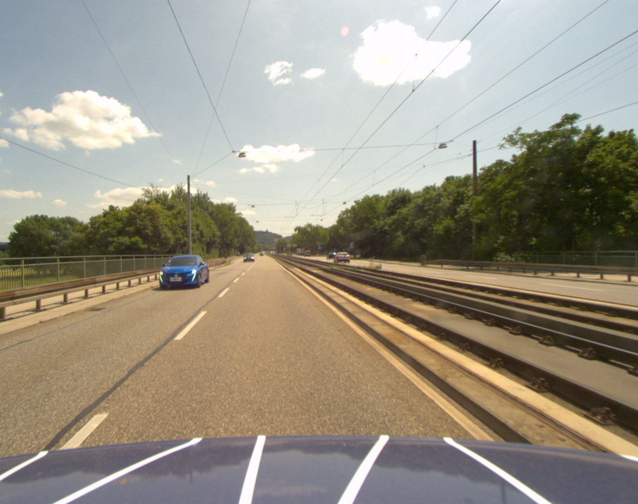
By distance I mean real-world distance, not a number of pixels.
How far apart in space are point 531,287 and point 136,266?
23.4 metres

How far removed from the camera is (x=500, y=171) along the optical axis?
108 feet

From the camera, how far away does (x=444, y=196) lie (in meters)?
49.7

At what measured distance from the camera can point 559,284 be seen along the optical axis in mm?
20555

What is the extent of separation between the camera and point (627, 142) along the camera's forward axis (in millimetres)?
28932

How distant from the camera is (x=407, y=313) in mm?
9921

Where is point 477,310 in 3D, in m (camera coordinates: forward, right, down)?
(9.50, 3.67, 1.42)

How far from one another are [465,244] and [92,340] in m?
41.6

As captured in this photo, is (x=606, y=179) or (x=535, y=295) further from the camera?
(x=606, y=179)

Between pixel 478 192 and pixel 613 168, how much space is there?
11925mm

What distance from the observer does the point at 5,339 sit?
6314 millimetres

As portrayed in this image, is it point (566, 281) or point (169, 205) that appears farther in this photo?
point (169, 205)

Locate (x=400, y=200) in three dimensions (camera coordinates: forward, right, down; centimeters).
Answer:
(7957, 1592, -1067)

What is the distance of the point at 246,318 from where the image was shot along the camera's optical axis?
352 inches

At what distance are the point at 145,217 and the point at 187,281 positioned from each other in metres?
29.2

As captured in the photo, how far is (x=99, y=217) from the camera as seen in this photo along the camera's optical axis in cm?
4133

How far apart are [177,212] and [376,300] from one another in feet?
159

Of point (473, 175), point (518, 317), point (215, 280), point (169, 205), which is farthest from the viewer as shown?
point (169, 205)

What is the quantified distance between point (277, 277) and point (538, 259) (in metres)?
22.5

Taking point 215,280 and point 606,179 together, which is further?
point 606,179

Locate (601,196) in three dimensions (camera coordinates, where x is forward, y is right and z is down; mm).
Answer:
(28729, 19077, -3798)

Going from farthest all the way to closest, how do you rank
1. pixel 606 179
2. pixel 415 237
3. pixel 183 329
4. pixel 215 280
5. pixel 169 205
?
pixel 169 205 > pixel 415 237 > pixel 606 179 > pixel 215 280 > pixel 183 329

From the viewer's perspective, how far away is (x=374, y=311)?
963cm
